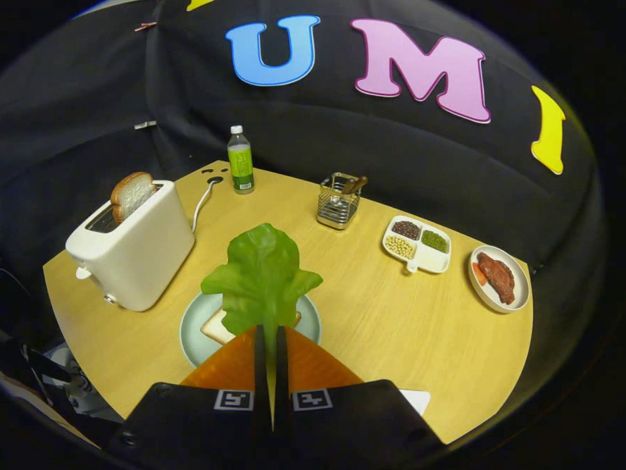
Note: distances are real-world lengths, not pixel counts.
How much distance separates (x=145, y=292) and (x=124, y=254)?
86mm

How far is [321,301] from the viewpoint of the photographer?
351mm

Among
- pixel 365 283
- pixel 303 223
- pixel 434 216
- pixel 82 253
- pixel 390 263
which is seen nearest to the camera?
pixel 82 253

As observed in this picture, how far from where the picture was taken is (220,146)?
2.575ft

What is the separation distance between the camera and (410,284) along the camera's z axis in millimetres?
387

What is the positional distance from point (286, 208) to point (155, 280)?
13.94 inches

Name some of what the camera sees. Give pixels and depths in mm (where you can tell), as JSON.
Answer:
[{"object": "round wooden table", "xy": [394, 326], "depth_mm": 317}, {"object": "green-labelled bottle", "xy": [240, 160], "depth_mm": 539}, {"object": "white toaster", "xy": [134, 246], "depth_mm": 244}, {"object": "green lettuce leaf", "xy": [262, 279]}, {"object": "pale round plate", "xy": [193, 335], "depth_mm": 253}, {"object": "wire holder", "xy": [339, 201]}]

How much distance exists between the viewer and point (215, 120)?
70.2 centimetres

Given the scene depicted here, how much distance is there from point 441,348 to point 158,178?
4.108 feet

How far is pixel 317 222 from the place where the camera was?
20.55 inches

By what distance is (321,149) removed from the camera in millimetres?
628

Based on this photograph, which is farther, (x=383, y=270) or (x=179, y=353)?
(x=383, y=270)

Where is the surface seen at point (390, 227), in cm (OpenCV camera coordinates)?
(17.3, -1.8, 49.3)

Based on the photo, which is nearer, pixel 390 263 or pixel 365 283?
pixel 365 283

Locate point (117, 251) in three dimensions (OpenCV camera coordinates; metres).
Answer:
(-0.244, 0.025, 0.215)

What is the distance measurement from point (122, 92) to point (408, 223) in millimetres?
1231

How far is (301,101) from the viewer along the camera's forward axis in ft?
1.798

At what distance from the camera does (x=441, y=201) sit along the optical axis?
1.845ft
